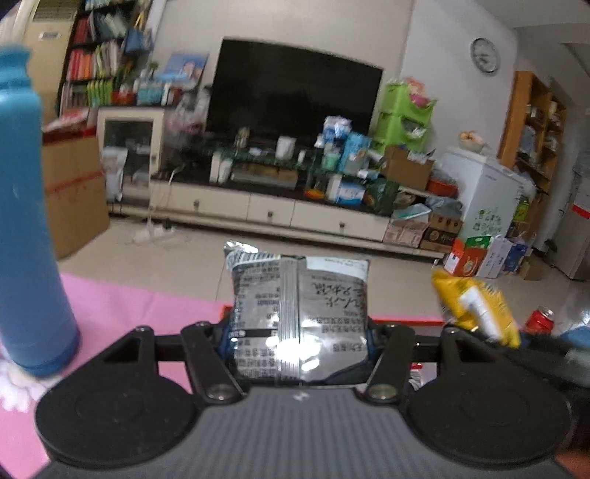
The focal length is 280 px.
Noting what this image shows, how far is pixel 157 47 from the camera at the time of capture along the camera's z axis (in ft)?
4.94

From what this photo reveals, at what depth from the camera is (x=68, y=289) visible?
346mm

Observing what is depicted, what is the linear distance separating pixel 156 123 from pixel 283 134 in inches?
31.01

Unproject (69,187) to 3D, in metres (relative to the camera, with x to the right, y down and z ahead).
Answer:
(-1.203, -0.301, 1.014)

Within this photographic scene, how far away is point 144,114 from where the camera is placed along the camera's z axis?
4.372 ft

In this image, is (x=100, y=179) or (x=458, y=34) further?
(x=458, y=34)

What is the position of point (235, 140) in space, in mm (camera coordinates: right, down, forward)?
(-418, -647, 1573)

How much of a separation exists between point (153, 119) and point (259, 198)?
0.84 m

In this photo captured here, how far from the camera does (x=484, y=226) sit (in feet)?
5.43

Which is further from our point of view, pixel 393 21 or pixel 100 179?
pixel 393 21

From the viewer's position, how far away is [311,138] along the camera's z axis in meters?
1.58

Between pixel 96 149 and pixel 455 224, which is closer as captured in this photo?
pixel 96 149

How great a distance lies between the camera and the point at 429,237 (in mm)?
1577

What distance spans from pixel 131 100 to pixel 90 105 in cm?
40.6

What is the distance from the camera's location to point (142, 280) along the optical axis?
3.401 feet

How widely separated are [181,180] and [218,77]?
2.423 ft

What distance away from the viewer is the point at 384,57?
5.478 feet

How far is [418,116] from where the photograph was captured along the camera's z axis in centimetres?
160.3

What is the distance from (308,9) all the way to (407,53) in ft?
2.74

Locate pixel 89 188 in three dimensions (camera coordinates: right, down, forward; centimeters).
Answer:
(-118.7, -31.6, 116.5)

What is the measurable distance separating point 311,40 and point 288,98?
62.2 cm
